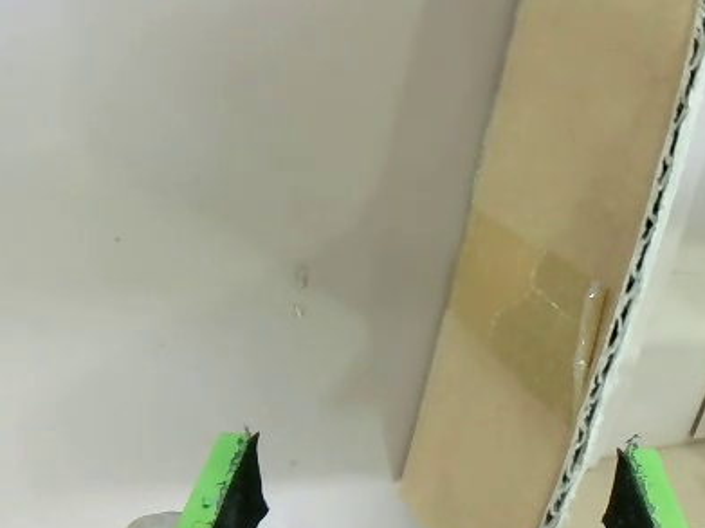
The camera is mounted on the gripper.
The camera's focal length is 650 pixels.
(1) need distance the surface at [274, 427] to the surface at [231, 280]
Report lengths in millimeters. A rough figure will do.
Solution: about 74 millimeters
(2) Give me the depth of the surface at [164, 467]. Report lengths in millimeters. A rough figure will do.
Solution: about 270 millimeters
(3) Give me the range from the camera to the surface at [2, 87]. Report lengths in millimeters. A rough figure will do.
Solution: about 196 millimeters
